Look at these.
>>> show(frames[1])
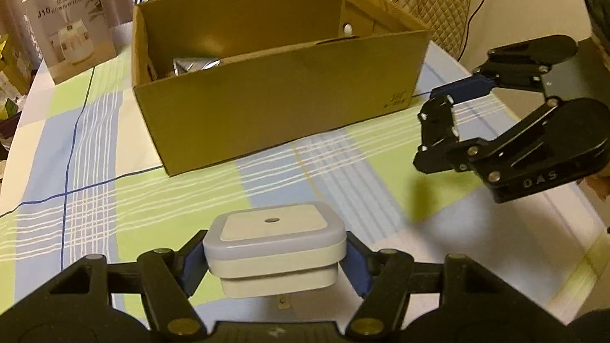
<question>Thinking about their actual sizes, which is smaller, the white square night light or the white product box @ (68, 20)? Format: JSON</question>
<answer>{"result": "white square night light"}</answer>
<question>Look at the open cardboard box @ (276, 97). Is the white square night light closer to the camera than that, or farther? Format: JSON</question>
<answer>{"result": "closer"}</answer>
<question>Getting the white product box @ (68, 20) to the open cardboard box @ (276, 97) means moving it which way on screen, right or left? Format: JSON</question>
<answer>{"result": "right"}</answer>
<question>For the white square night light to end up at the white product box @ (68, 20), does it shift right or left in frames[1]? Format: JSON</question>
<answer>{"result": "left"}</answer>
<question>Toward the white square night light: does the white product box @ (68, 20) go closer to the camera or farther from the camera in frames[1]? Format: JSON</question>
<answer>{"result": "closer"}</answer>
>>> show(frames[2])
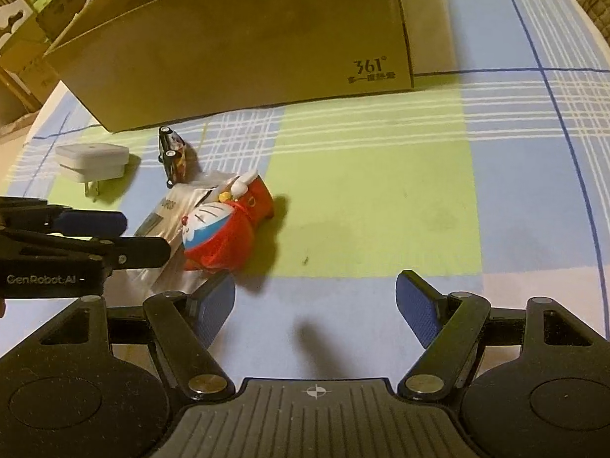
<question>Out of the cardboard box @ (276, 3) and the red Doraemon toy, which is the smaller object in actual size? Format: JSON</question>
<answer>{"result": "red Doraemon toy"}</answer>
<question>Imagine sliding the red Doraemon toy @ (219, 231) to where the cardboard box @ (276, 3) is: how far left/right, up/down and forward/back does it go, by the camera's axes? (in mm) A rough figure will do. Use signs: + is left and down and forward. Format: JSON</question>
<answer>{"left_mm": -28, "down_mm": -147, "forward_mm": 24}</answer>
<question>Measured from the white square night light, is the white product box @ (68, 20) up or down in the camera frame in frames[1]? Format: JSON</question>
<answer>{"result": "up"}</answer>
